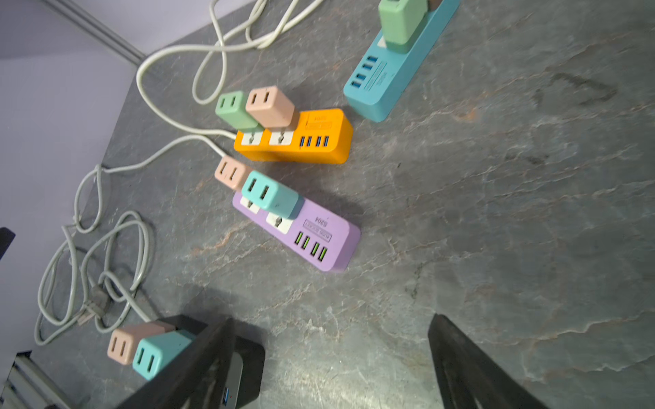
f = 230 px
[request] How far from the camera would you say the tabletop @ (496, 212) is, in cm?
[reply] 19.1
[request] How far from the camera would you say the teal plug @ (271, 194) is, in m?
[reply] 0.200
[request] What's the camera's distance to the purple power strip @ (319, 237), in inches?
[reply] 8.7
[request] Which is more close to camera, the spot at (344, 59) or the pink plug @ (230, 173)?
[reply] pink plug @ (230, 173)
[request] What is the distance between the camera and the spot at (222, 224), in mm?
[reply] 328
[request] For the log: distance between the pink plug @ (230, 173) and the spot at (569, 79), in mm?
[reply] 312
